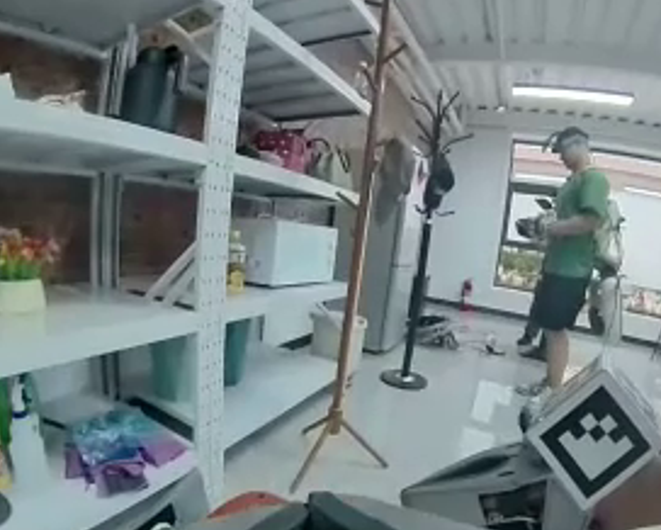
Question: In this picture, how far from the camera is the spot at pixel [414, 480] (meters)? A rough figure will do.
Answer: About 1.18 meters

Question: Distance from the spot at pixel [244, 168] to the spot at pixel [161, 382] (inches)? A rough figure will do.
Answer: About 32 inches

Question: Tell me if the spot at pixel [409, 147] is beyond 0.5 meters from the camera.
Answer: Yes

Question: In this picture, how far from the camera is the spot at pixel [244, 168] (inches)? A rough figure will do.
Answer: About 40 inches

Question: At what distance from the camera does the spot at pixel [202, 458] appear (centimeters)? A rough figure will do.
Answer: About 95 centimeters

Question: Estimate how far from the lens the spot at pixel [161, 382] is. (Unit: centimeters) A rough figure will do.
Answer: About 120 centimeters

